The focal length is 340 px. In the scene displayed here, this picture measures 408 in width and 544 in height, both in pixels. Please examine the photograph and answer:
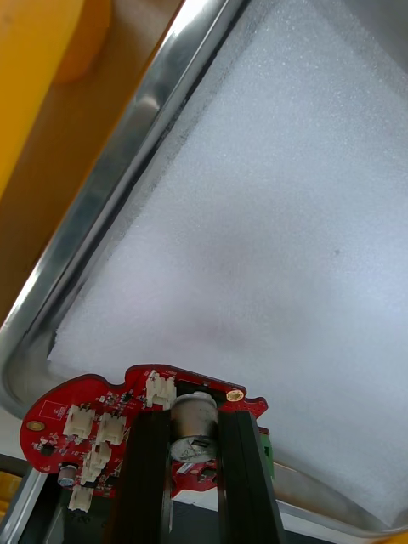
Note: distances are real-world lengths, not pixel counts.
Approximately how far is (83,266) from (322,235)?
12.0 cm

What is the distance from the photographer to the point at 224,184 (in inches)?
6.01

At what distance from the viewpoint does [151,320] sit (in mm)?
184

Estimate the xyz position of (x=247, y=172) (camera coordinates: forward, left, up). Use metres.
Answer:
(0.151, -0.024, 0.042)

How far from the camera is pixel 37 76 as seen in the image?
7.4cm

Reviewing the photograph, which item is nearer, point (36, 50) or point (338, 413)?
point (36, 50)

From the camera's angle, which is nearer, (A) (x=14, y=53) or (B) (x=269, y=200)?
(A) (x=14, y=53)

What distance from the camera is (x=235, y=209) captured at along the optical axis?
0.159 meters

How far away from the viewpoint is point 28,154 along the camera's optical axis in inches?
5.58

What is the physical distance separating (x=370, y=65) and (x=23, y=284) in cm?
17.1

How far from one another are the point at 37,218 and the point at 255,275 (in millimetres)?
111

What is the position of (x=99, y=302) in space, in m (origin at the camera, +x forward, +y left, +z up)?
(0.176, 0.051, -0.020)

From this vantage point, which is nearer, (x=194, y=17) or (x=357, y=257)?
(x=194, y=17)

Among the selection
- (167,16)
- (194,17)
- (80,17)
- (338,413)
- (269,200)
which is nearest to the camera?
(80,17)

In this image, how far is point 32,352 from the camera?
0.182 m

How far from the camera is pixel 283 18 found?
125 millimetres

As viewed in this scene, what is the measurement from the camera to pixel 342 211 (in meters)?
0.164

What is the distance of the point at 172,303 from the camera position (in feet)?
0.592

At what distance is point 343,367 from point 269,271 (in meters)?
0.094

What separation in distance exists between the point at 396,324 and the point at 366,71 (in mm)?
143

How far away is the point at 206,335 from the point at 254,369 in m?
0.043

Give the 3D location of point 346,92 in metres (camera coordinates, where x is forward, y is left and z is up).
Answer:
(0.139, -0.063, 0.072)

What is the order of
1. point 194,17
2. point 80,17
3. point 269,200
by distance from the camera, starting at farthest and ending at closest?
point 269,200, point 194,17, point 80,17
